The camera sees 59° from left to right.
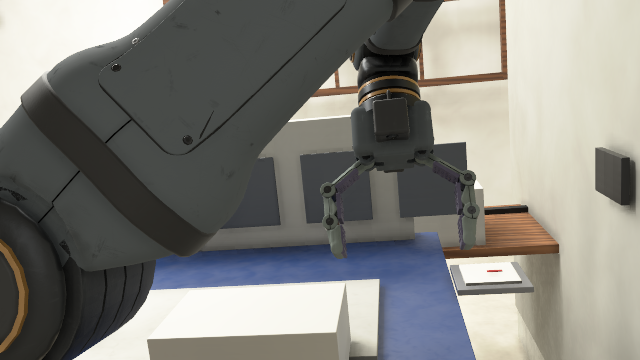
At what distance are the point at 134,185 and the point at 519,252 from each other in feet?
6.727

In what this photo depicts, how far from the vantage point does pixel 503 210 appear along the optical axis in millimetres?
2534

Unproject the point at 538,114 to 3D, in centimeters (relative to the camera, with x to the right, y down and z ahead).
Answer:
(86.0, -25.8, 223.3)

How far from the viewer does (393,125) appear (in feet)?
1.710

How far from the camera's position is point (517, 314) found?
3314 millimetres

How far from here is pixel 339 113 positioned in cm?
478.1

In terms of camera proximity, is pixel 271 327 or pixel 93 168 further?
pixel 271 327

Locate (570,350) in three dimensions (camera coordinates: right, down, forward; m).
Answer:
(0.895, 0.609, 2.028)

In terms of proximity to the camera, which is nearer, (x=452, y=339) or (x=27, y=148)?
(x=27, y=148)

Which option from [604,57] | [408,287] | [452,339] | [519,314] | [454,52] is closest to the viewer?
[452,339]

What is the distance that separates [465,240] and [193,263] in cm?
127.1

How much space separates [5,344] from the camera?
9.41 inches

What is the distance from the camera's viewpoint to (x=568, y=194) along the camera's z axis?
191.9 centimetres

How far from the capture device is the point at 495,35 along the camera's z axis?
4.518 metres

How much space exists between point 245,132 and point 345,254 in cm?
29.7

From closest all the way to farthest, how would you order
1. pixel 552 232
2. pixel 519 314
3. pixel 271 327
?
pixel 271 327
pixel 552 232
pixel 519 314

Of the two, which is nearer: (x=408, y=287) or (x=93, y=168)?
(x=93, y=168)

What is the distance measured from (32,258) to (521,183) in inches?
102.49

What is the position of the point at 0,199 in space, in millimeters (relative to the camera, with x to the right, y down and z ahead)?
(-138, 8, 245)

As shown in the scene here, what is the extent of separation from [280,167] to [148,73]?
144.5 cm

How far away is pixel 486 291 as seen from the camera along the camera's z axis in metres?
1.223

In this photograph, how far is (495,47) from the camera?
453.5cm

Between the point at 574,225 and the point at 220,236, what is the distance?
1.157m
